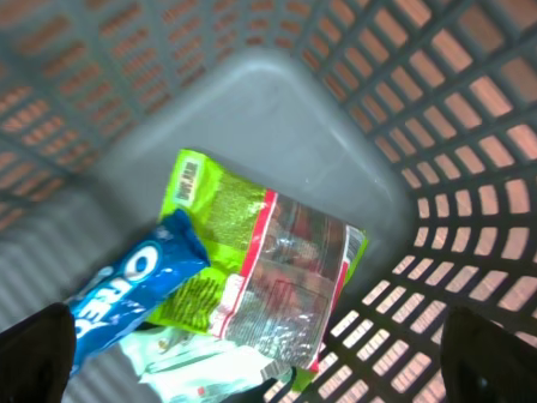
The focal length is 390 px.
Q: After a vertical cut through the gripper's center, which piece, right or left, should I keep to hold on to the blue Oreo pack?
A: Left
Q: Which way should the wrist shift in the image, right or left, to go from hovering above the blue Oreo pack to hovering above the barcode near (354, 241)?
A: Right
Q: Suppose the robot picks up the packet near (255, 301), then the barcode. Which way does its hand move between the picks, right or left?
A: Right
